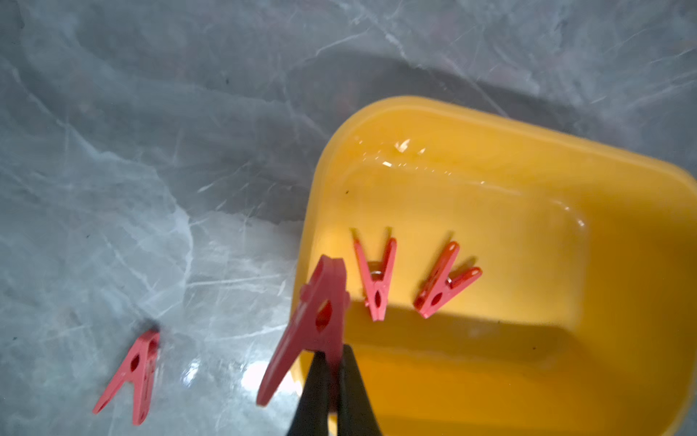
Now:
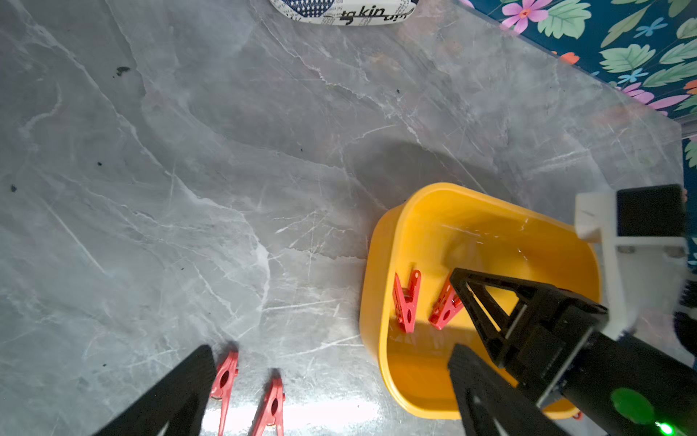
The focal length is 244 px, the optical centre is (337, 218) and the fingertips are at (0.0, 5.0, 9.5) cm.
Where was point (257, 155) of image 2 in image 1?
[168, 93]
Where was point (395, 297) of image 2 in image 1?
[359, 274]
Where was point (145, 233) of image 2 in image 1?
[41, 196]
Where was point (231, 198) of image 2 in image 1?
[138, 151]
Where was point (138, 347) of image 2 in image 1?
[48, 321]
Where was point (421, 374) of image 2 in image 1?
[398, 375]
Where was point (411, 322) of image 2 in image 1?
[381, 308]
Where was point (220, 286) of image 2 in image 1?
[132, 256]
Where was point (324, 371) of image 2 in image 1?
[267, 360]
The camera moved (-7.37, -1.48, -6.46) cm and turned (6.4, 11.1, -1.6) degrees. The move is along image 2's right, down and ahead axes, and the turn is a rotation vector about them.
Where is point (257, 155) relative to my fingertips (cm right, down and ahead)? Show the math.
Match in image 1: (168, 93)
Lens distortion: small
With the camera's turn undone = (168, 93) rotated by (-6.4, -11.1, 1.6) degrees = (103, 102)
Shift in x = 103 − 257 = -154 px
Pixels from centre = 103 − 337 = -234 px
Depth = (focal length × move right − pixels from centre × move ahead) / shift = (244 × (-7.37) − (-234) × (-6.46)) / (-154) = (-1798.28 − 1511.64) / (-154) = -3309.92 / (-154) = 21.5 cm
Right of the camera ≈ -7.1 cm
Down from the camera ≈ -5.2 cm
Offset = (right, down, depth) − fingertips = (-7.1, -5.2, 21.5) − (0.0, 5.0, 9.5) = (-7.1, -10.2, 12.0) cm
Would closing now pinch that exact spot? no
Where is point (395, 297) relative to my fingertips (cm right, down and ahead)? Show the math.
Match in image 1: (359, 274)
Lens distortion: small
With the camera's turn undone = (359, 274) rotated by (-6.4, -11.1, 1.6) degrees = (309, 304)
Shift in x = 309 − 395 = -86 px
Pixels from centre = 309 − 337 = -28 px
Depth = (focal length × move right − pixels from centre × move ahead) / shift = (244 × (-7.37) − (-28) × (-6.46)) / (-86) = (-1798.28 − 180.88) / (-86) = -1979.16 / (-86) = 23.0 cm
Right of the camera ≈ 5.4 cm
Down from the camera ≈ 7.0 cm
Offset = (right, down, depth) − fingertips = (5.4, 7.0, 23.0) − (0.0, 5.0, 9.5) = (5.4, 2.0, 13.5) cm
Would closing now pinch that exact spot? no
